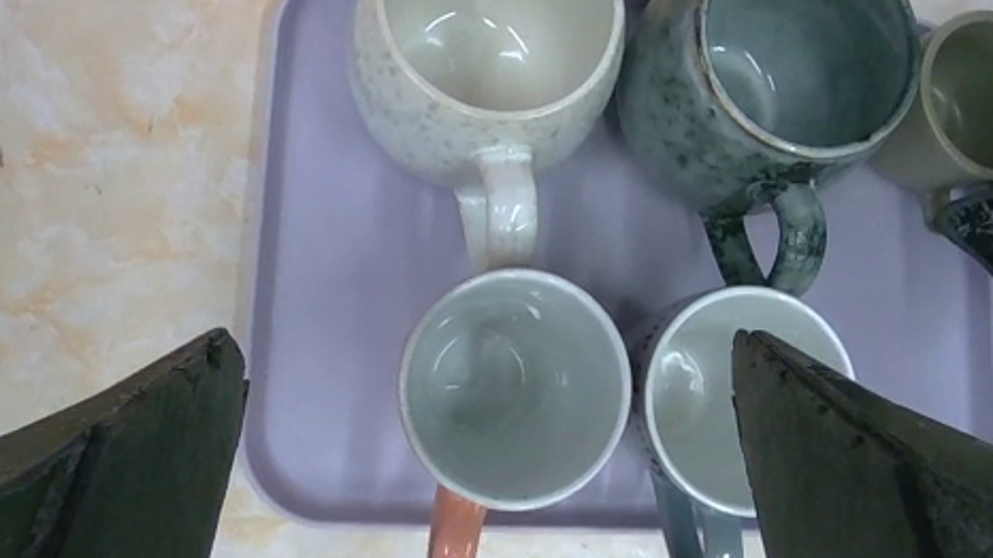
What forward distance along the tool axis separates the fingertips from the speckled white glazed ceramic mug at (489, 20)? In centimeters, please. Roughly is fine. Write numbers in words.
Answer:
twenty centimetres
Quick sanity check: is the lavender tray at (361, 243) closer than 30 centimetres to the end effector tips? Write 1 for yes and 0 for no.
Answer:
1
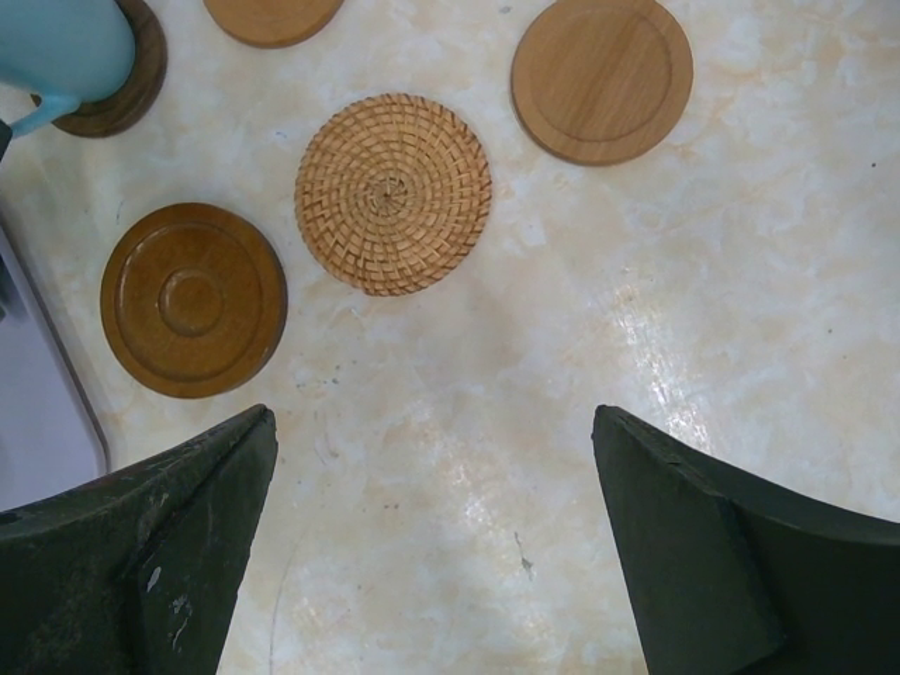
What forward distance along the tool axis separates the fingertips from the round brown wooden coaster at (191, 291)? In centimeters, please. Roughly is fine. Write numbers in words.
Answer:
fourteen centimetres
